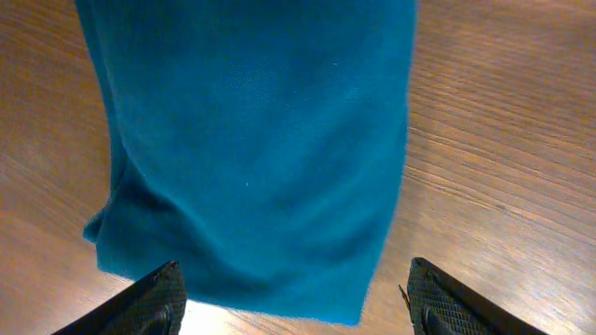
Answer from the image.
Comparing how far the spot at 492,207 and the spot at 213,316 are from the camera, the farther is the spot at 213,316.
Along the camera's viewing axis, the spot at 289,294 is 18.3 cm out.
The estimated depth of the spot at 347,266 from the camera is 17.5 cm.
